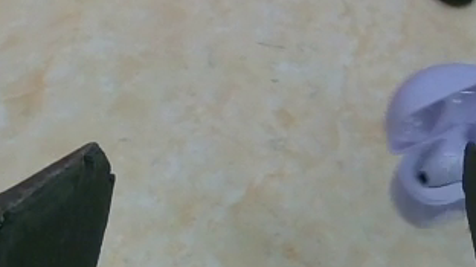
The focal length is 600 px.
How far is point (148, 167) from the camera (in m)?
0.45
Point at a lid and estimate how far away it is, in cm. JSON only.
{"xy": [447, 96], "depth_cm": 17.7}
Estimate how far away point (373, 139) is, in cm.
48.0
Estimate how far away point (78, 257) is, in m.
0.13
